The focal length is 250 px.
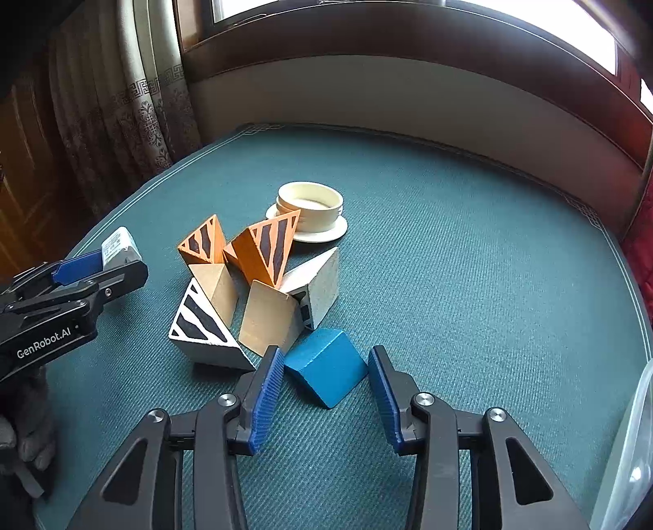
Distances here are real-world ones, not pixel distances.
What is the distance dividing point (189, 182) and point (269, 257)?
0.859ft

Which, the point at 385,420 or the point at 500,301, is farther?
the point at 500,301

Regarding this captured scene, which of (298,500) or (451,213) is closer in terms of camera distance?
(298,500)

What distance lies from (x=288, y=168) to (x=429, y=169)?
0.18m

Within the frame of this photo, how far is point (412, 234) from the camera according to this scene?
0.20 m

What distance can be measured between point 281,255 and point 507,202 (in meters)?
0.27

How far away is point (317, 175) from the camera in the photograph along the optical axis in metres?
0.27

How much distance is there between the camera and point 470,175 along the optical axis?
0.27m

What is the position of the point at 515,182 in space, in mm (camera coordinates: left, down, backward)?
(-276, -154, -271)

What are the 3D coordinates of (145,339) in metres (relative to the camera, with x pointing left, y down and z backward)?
(0.129, 0.037, -0.141)

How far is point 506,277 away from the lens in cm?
16.1

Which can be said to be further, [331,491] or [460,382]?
[460,382]

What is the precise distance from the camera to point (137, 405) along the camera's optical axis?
11.0 cm

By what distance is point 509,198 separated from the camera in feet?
0.78

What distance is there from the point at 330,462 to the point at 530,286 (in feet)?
0.62

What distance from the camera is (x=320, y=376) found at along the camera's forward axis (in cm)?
11.0

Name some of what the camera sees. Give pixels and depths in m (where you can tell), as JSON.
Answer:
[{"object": "blue block", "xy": [322, 367], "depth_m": 0.110}, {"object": "green table", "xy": [469, 253], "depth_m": 0.179}, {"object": "clear plastic container", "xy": [632, 448]}, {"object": "saucer", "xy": [320, 237], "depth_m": 0.181}]

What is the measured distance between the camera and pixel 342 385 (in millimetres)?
116
